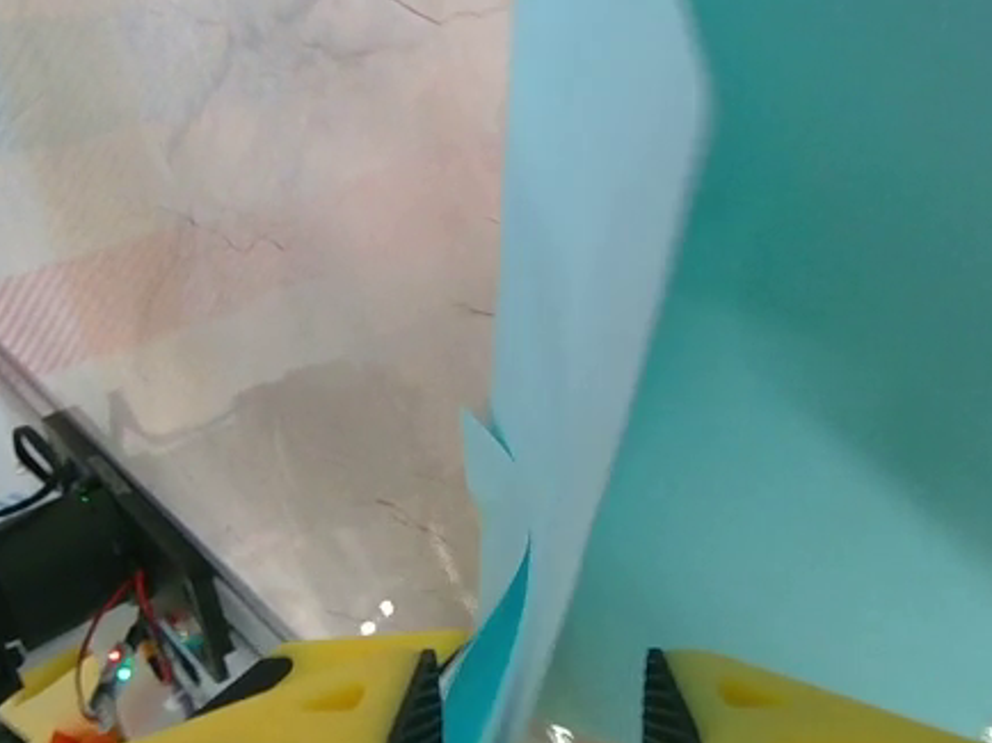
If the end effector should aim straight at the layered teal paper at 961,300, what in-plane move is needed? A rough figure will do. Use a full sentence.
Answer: Move 4 centimetres to the right and 4 centimetres up to align with the layered teal paper at 961,300.
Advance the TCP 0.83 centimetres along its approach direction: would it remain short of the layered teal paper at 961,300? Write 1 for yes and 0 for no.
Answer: 1
